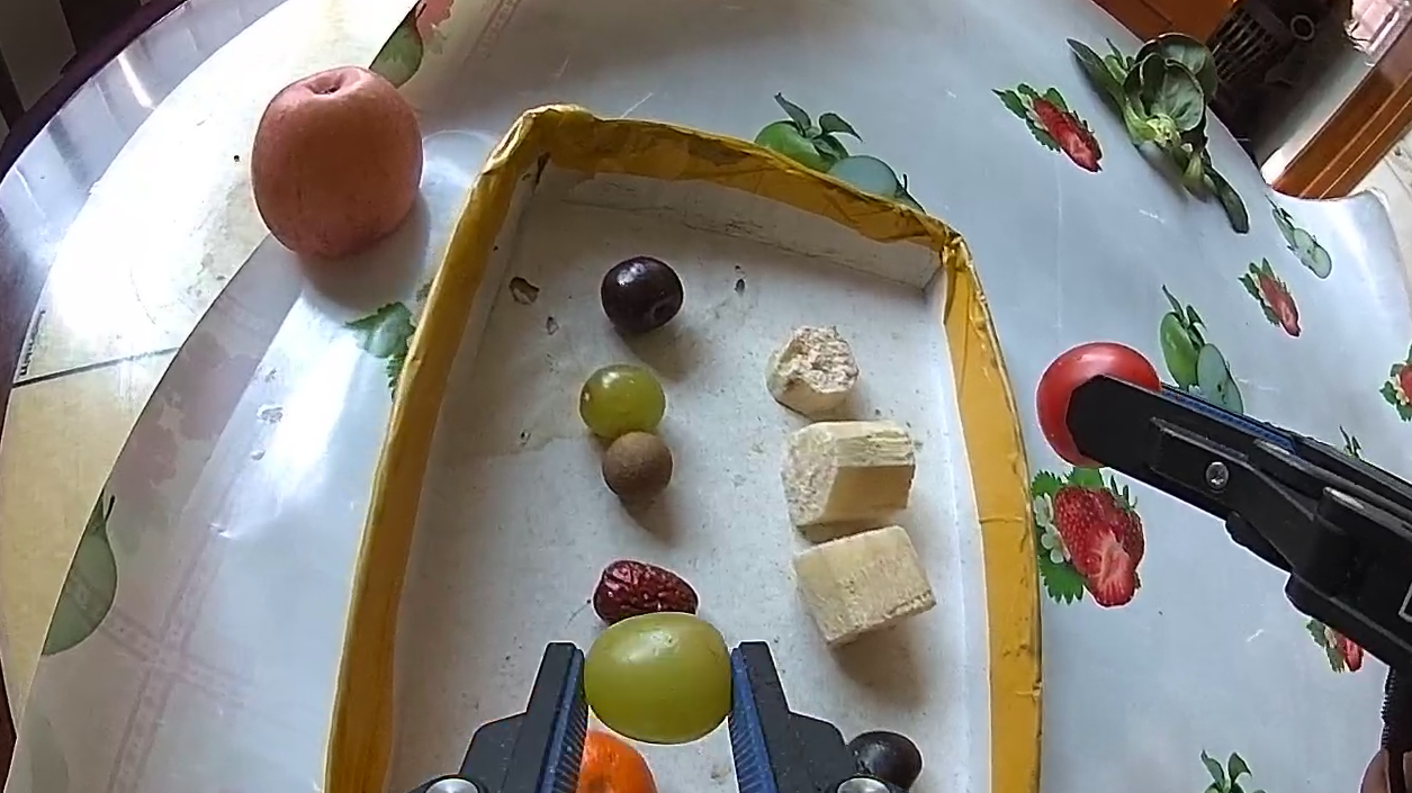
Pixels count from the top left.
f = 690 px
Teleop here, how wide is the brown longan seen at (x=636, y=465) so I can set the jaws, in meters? 0.021m
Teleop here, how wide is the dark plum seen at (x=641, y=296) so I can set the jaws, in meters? 0.028m
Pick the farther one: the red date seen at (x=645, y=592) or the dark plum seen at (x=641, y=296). The dark plum
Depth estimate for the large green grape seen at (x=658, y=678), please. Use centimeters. 11.3cm
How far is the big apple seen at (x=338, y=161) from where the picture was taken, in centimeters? 20.2cm
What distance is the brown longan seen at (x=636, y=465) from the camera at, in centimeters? 20.5cm
